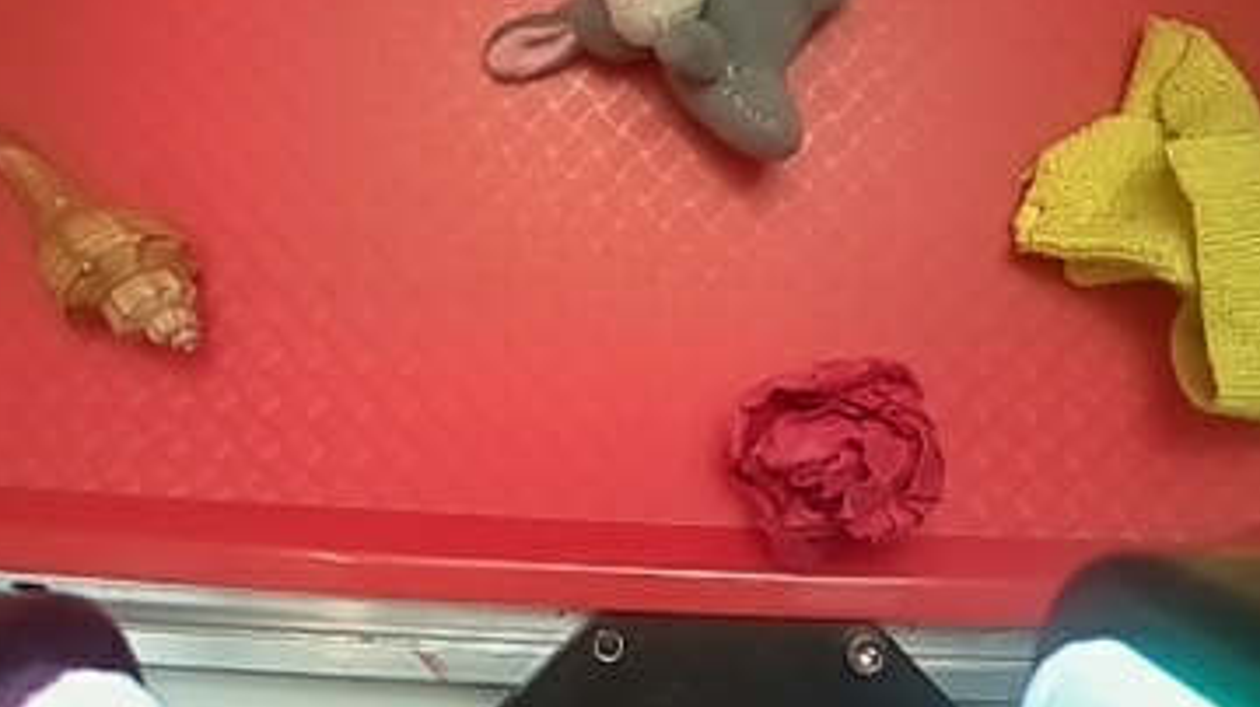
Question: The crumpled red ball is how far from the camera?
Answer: 25.3 cm.

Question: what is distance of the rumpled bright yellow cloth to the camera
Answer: 25.0 cm.

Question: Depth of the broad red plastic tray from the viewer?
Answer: 28.6 cm.

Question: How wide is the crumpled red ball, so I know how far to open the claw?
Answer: 4.5 cm.

